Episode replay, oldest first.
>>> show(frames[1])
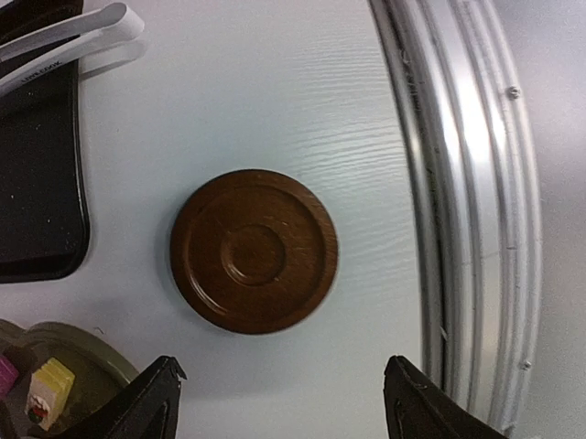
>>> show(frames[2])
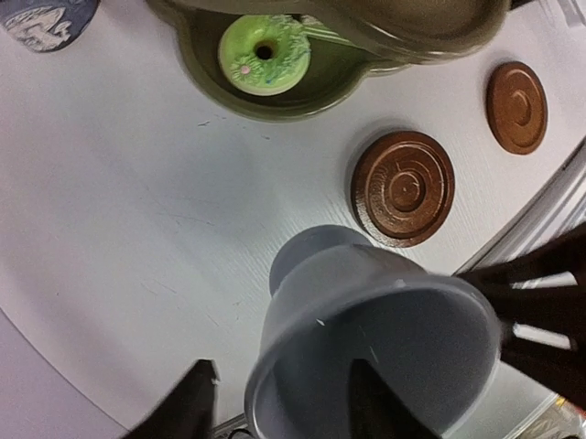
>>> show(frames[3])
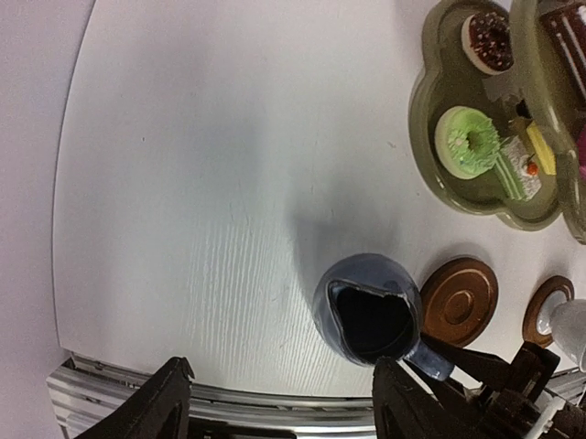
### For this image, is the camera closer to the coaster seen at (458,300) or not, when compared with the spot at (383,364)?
Nope.

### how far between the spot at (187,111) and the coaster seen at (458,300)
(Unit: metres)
0.330 meters.

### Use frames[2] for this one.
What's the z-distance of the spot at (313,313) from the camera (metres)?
0.072 meters.

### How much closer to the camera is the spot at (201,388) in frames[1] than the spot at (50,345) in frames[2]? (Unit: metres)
0.052 meters.

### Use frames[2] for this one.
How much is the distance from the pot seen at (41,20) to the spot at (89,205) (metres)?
0.165 meters.

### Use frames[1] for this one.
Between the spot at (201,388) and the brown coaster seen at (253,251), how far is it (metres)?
0.122 meters.

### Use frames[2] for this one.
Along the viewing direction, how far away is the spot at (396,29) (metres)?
0.111 meters.

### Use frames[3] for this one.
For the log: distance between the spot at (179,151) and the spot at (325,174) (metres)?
0.131 meters.

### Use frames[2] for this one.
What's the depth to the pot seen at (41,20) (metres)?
0.157 meters.

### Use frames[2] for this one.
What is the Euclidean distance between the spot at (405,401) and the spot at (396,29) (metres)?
0.157 meters.

